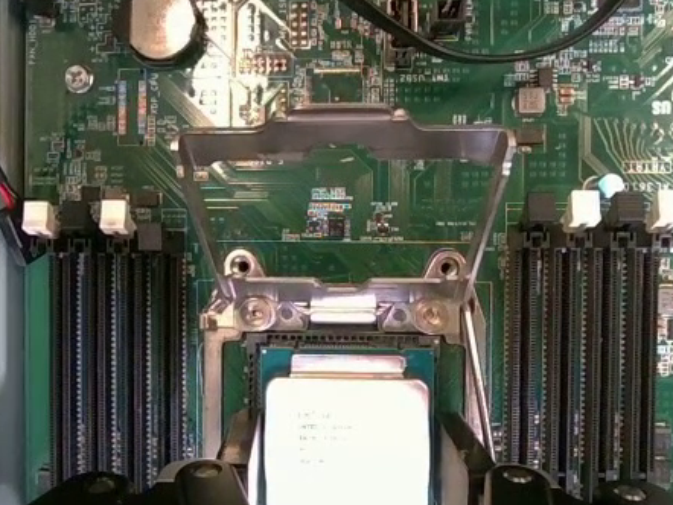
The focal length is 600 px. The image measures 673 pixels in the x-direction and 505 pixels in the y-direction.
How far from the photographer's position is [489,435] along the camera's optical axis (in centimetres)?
15.8

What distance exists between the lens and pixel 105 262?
0.160m

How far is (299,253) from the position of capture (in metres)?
0.164

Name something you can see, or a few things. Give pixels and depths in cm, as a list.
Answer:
- socket [253,371]: 16.0 cm
- cpu [349,454]: 14.7 cm
- motherboard [315,50]: 16.4 cm

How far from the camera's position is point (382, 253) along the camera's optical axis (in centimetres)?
16.4

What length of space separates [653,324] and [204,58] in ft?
0.457

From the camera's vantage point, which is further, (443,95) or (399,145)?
(443,95)

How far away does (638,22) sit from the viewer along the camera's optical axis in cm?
16.3

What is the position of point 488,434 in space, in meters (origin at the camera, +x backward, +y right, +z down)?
(-0.158, 0.039, 0.048)

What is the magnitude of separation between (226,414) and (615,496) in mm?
100

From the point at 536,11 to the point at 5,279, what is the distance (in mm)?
160

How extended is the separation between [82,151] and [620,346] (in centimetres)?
15.5

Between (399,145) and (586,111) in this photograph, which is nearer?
(399,145)

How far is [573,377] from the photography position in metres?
0.160

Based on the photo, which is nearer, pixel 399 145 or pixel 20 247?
pixel 399 145

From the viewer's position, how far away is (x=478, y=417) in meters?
0.160

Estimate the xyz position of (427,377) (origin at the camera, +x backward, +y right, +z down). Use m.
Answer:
(-0.153, 0.023, 0.032)

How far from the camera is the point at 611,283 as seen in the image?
159mm
